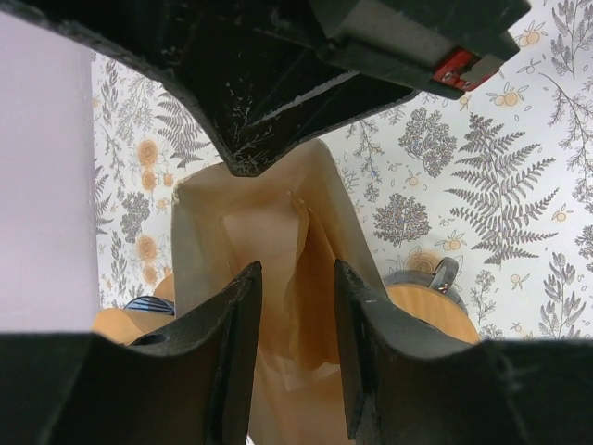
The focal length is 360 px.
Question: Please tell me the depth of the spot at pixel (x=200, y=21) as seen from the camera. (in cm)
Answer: around 6.2 cm

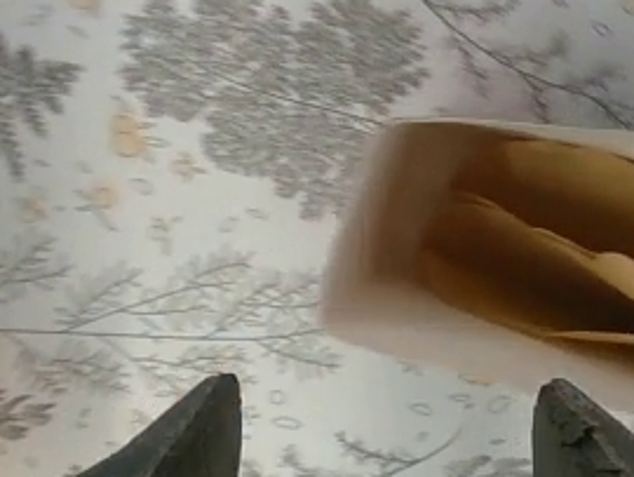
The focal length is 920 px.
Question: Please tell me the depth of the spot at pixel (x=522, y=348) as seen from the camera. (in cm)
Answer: around 24.5 cm

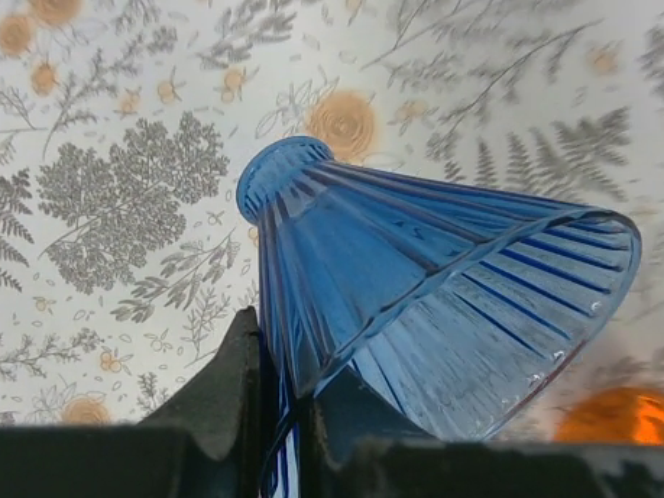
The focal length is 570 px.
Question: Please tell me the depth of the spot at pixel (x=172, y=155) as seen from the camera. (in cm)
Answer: around 37.6 cm

